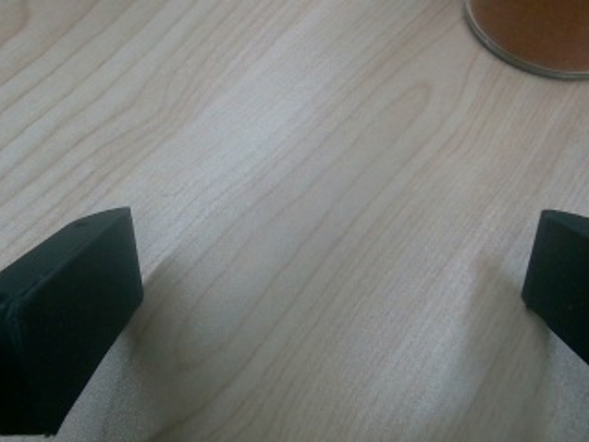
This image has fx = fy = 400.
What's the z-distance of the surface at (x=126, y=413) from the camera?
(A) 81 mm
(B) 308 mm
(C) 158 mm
(A) 81 mm
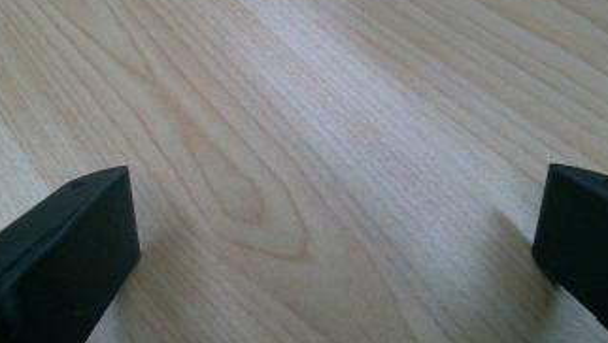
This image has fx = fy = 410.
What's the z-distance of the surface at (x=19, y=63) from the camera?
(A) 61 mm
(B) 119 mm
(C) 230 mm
(B) 119 mm
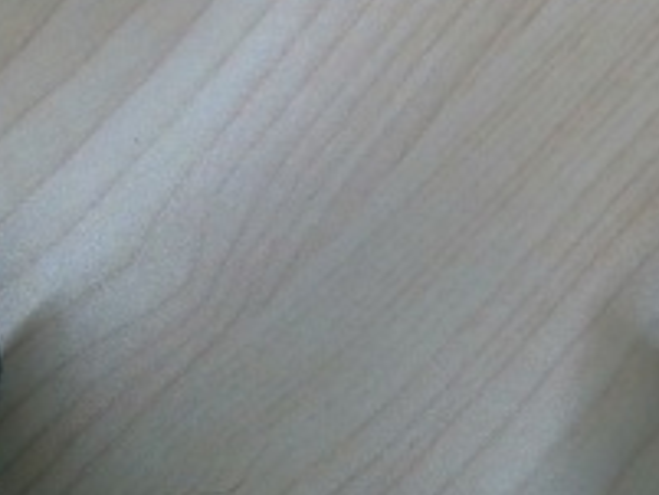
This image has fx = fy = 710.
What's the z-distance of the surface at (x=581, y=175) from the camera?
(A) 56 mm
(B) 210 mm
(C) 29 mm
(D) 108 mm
(D) 108 mm
